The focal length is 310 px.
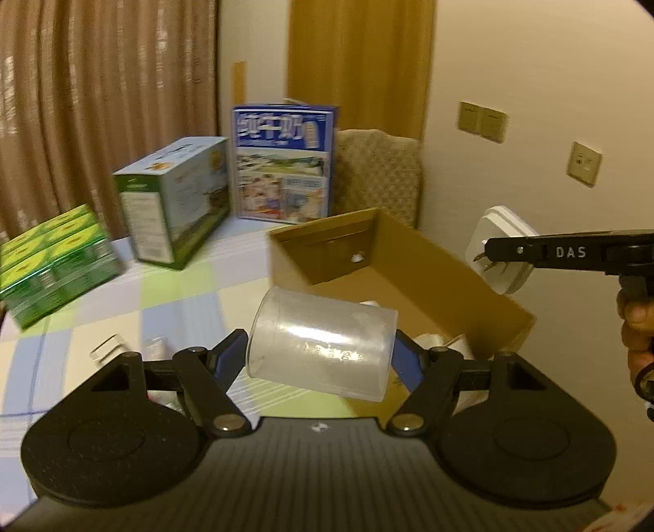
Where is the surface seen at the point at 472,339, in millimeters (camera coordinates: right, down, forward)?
(233, 120, 410)

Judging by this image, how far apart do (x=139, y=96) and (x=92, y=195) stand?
20.73 inches

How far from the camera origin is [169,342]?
1.384 feet

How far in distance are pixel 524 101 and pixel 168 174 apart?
865 millimetres

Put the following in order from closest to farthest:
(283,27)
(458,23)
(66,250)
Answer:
(66,250)
(283,27)
(458,23)

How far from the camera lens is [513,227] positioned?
210mm

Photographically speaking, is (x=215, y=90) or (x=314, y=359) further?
(x=215, y=90)

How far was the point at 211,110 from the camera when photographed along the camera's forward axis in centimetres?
128.7

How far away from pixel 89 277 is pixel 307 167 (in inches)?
20.37

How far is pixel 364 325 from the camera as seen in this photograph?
138 mm

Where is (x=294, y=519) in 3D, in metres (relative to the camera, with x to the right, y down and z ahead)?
(-0.004, 0.041, 0.035)

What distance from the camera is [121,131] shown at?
1112 millimetres

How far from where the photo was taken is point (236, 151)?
65.1 centimetres

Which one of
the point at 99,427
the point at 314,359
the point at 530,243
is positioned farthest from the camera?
the point at 530,243

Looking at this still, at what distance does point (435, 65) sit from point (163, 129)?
3.860 feet

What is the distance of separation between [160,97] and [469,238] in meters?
1.397

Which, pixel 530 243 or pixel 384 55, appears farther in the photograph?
pixel 384 55

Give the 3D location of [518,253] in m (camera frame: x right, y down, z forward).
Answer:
(0.147, -0.005, 0.191)

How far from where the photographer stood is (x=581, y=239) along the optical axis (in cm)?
12.0

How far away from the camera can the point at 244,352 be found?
0.132 metres

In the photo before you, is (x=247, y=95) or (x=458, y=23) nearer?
(x=458, y=23)

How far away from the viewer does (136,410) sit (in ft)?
0.186

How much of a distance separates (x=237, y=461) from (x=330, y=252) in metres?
0.483
